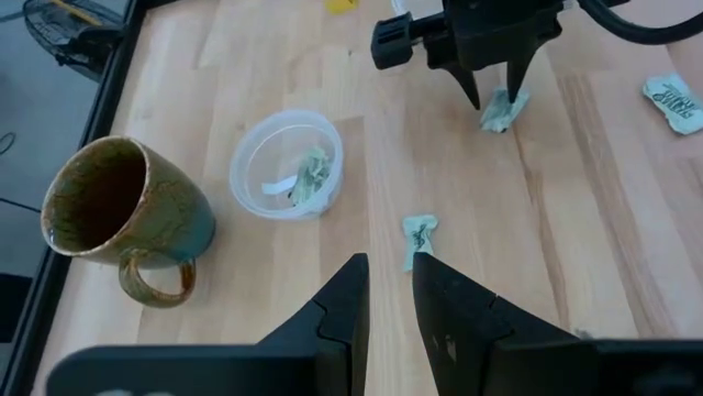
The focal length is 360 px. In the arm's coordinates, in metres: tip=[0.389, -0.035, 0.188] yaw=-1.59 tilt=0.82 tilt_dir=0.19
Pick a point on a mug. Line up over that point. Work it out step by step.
Mug: pixel (149, 213)
Going straight down, the gripper lands at: (423, 331)
Error right in the image ≈ -0.191 m
Error up in the image ≈ 0.077 m
Image right, in the arm's axes = (cos(yaw), sin(yaw)) = (cos(-1.59), sin(-1.59)) = (-0.019, -1.000)
Image up, in the arm's axes = (-sin(yaw), cos(yaw)) = (1.000, -0.019)
Move = error right * image right + error up * image up = -0.191 * (-0.019, -1.000) + 0.077 * (1.000, -0.019) = (0.081, 0.190) m
Goal = tip + move = (0.389, -0.035) + (0.081, 0.190) = (0.470, 0.155) m
Distance to move = sqrt(0.081^2 + 0.190^2) = 0.207 m
Lined up before the move (within 0.02 m)? 0.207 >= 0.02, so no
